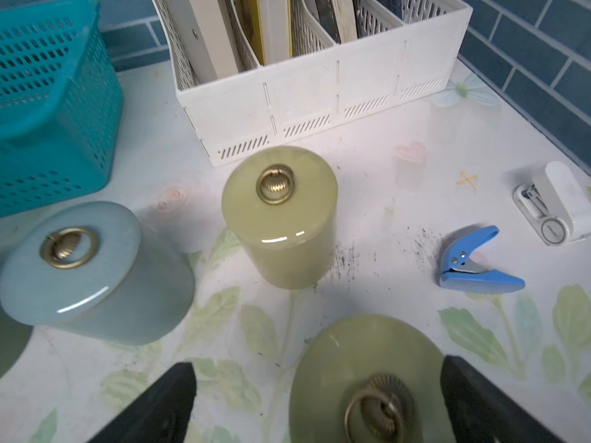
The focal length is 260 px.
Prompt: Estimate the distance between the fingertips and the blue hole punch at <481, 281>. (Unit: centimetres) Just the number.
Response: 17.1

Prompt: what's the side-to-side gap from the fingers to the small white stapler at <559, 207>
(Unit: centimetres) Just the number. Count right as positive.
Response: +21.6

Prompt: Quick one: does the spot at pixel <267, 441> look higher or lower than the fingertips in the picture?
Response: lower

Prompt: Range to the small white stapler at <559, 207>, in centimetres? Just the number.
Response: 22.3

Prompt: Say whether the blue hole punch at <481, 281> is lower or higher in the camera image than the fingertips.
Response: higher

